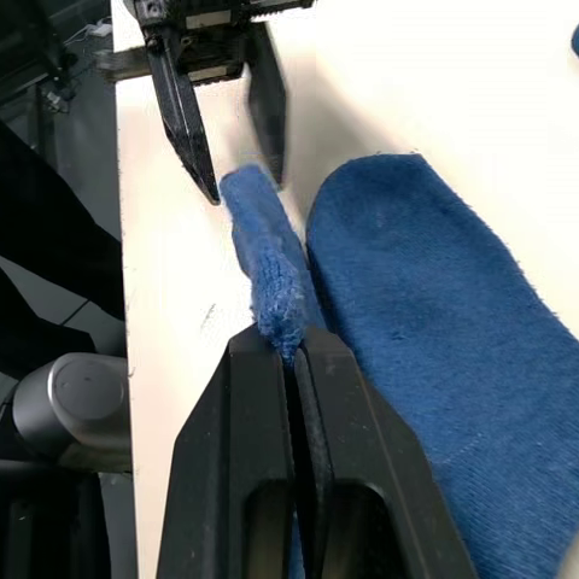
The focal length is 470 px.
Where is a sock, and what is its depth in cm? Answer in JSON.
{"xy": [513, 410], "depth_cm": 14.3}
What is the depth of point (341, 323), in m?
0.181
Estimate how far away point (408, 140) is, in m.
0.236
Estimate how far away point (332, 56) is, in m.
0.307
